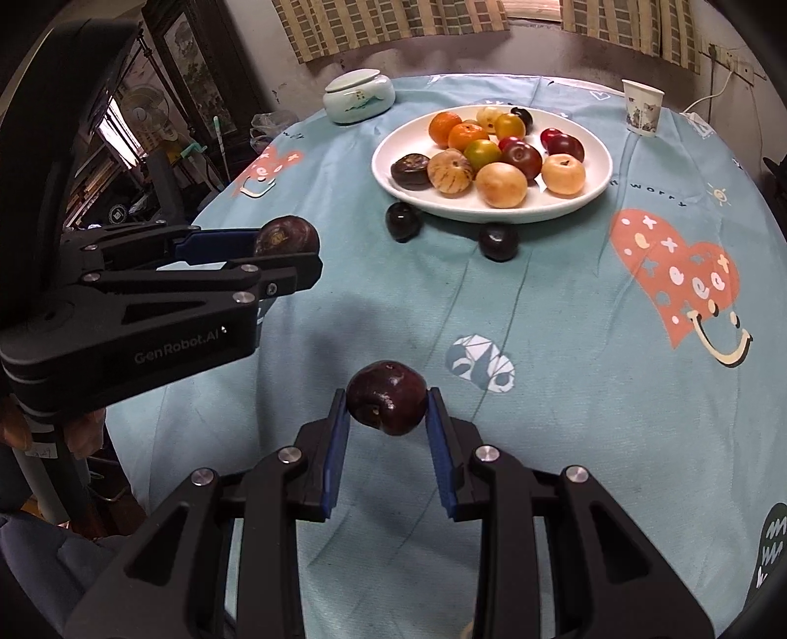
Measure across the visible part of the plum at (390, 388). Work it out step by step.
Physical size: about 2.8 cm
Edge pixels: (374, 427), (401, 363)
Size in the image = sqrt((401 - 374)^2 + (427 - 363)^2) = 69 px
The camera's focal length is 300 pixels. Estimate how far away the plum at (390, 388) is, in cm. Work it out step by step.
Depth = focal length * physical size / size in the image = 300 * 2.8 / 69 = 12.2 cm
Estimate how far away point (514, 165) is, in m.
0.233
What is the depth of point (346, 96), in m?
0.417
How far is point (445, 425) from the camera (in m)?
0.092
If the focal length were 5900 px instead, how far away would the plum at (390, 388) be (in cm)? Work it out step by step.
Depth = focal length * physical size / size in the image = 5900 * 2.8 / 69 = 239.4 cm
